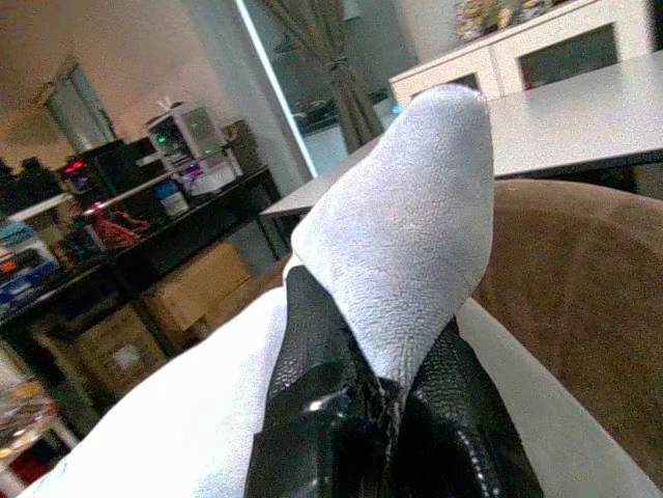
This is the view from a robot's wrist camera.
Along the camera's viewing axis, pixel (632, 364) is 0.440 meters out.
The range from the camera to pixel (343, 287) is 0.069 meters.
Looking through the camera, pixel (393, 180) is about 0.076 meters away.
The actual distance between pixel (391, 328) and pixel (343, 287) is close to 0.011 meters.
Relative to the camera, pixel (463, 59) sits at a depth of 1.264 meters.
The straight-line distance between pixel (520, 276) and pixel (632, 364) is 0.170 meters.
As the crow flies, pixel (393, 180) to pixel (484, 232) is 0.020 meters.
